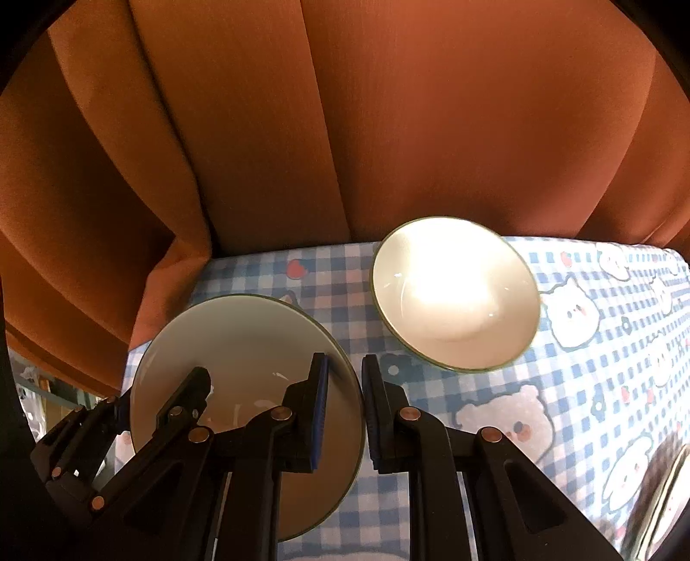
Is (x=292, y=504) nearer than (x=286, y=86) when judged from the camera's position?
Yes

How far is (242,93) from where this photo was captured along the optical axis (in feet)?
0.379

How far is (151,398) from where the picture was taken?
11.4 centimetres

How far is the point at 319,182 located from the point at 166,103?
0.134 meters

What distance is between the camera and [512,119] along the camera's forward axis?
147mm

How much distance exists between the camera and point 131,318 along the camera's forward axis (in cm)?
27.9

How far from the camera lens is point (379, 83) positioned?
0.131 metres

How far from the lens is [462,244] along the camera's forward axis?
197 mm

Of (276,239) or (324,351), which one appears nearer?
(324,351)

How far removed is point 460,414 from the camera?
183mm

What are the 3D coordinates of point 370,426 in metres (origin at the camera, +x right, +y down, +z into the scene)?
(0.009, 0.044, 0.081)

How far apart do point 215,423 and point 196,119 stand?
0.639ft

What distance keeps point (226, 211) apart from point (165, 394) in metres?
0.152

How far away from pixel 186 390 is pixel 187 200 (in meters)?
0.134

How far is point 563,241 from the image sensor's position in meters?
0.263

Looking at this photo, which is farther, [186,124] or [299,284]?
[299,284]

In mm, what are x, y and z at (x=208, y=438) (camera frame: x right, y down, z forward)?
(-40, 43, 64)

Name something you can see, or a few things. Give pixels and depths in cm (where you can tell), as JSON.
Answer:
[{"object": "tablecloth", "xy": [613, 389]}, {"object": "rust-orange curtain", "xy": [388, 130], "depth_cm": 16.6}, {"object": "deeper round bowl", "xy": [455, 294], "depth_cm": 21.3}]
